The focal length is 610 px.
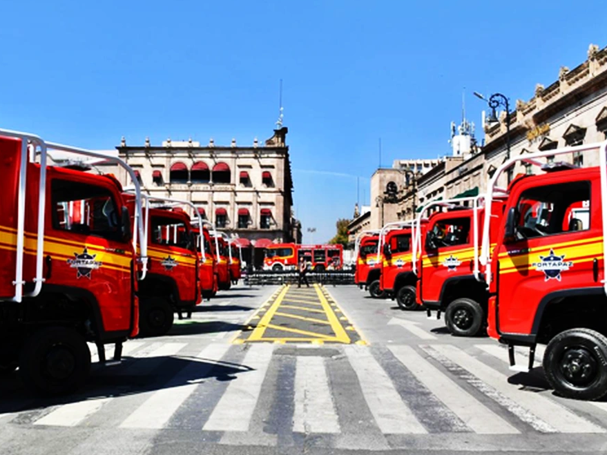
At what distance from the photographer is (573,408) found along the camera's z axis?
690 cm

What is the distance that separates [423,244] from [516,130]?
28.5 metres

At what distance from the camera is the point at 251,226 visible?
250 ft

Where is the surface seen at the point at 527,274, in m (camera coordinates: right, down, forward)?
(2.81, 0.59, 7.85)

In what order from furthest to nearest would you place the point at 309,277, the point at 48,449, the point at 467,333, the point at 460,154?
the point at 460,154, the point at 309,277, the point at 467,333, the point at 48,449

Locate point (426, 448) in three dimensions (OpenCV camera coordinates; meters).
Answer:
(1.06, 1.91, 5.33)

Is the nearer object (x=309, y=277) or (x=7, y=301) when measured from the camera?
(x=7, y=301)

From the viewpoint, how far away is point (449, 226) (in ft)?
48.6

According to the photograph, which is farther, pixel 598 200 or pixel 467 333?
pixel 467 333

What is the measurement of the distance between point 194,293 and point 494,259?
7791mm

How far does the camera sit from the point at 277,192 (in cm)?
7681

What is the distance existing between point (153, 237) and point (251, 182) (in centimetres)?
6349

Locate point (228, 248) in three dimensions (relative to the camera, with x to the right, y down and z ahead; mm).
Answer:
(-3763, 1035, 30055)

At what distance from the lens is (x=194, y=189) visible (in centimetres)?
7589

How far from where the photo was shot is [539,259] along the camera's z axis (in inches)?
304

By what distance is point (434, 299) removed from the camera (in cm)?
1455

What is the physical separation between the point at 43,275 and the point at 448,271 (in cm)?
980

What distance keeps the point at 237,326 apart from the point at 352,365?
577 centimetres

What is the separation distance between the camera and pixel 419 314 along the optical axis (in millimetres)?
19087

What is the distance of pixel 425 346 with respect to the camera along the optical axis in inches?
471

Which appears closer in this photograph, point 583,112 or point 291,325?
point 291,325

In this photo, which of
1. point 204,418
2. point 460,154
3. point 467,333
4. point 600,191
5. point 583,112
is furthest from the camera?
point 460,154

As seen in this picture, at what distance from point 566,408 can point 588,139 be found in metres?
28.2
